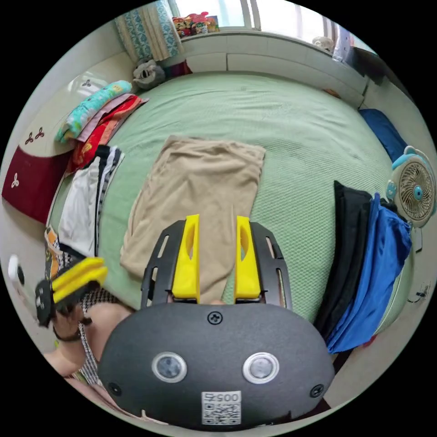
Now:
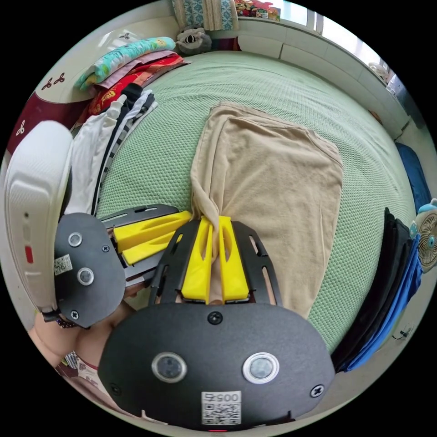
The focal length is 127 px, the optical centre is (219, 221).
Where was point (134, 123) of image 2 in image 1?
[111, 175]
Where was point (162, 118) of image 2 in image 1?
[128, 168]
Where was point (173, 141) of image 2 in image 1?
[137, 185]
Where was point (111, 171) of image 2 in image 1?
[103, 213]
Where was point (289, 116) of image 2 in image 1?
[217, 136]
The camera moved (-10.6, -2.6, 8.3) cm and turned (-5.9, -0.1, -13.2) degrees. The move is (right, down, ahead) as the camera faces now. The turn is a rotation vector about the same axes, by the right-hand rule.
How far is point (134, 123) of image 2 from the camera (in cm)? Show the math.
In image 1: (111, 175)
Lens distortion: too large to triangulate
Depth ≈ 21.2 cm
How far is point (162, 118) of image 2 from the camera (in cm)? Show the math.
In image 1: (128, 168)
Lens distortion: too large to triangulate
Depth ≈ 21.7 cm
